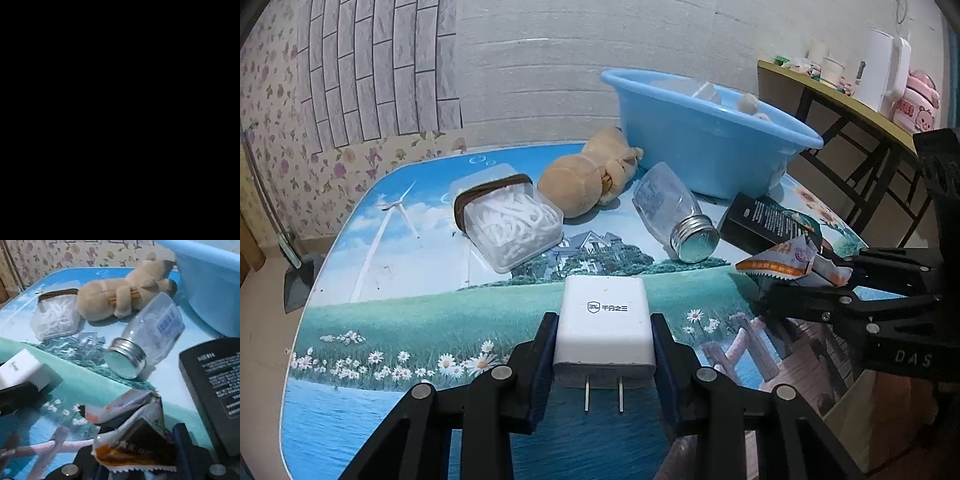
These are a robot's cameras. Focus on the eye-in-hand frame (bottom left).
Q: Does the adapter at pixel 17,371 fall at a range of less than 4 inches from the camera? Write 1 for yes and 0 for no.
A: 0
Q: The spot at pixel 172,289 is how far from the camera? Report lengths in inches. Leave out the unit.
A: 8.7
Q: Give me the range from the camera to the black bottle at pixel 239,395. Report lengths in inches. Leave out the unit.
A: 4.6
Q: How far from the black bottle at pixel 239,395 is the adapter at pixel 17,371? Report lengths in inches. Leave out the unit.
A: 6.3
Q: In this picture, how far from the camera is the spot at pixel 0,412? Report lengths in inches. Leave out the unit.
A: 5.2
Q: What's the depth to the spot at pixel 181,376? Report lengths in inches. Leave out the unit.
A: 6.5
